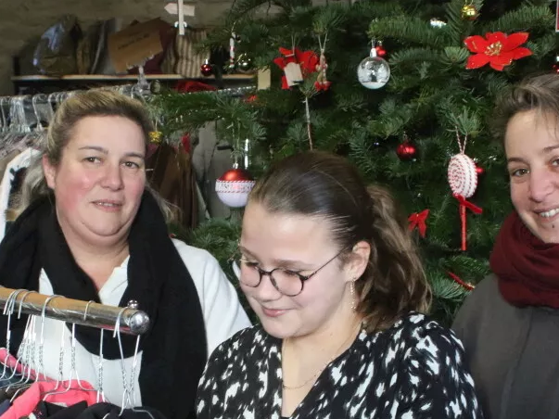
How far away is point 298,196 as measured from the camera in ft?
5.11

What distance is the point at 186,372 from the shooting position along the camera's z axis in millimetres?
1990

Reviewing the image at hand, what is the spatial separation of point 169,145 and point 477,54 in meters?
1.55

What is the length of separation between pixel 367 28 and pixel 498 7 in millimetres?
357

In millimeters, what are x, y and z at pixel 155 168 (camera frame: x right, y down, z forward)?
(-426, -141, 3625)

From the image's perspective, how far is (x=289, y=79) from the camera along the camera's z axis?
2652mm

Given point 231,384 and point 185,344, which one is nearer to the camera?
point 231,384

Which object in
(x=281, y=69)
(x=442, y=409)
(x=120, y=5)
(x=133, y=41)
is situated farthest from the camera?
(x=120, y=5)

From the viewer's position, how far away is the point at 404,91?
252 cm

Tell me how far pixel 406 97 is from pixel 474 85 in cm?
17

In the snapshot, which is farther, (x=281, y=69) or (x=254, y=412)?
(x=281, y=69)

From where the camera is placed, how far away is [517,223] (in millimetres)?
1901

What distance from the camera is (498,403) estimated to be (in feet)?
5.92

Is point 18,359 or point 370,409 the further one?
point 18,359

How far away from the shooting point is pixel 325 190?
1571 mm

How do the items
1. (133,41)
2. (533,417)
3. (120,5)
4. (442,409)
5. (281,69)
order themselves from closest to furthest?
1. (442,409)
2. (533,417)
3. (281,69)
4. (133,41)
5. (120,5)

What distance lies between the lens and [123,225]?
2111 millimetres

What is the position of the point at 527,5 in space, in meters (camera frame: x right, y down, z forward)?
(0.54, -0.44, 2.36)

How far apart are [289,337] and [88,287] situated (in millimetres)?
639

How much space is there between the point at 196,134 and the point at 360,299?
6.52ft

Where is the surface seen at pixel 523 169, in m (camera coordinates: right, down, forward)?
(0.41, -0.07, 1.81)

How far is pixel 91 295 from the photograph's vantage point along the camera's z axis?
209 cm

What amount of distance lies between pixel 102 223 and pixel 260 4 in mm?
926
